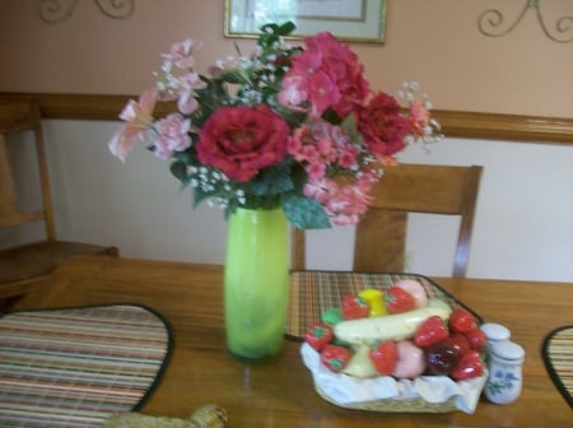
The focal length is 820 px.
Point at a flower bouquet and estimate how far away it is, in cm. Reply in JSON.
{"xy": [273, 156], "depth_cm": 108.7}
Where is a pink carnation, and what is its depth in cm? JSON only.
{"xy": [383, 125], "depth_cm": 114.1}
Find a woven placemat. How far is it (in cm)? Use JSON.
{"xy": [338, 288], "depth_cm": 159.2}
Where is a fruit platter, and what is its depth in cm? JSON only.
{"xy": [397, 350], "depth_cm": 115.8}
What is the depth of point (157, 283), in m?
1.574
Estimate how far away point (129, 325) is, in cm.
138.6
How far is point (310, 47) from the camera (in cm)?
110.3
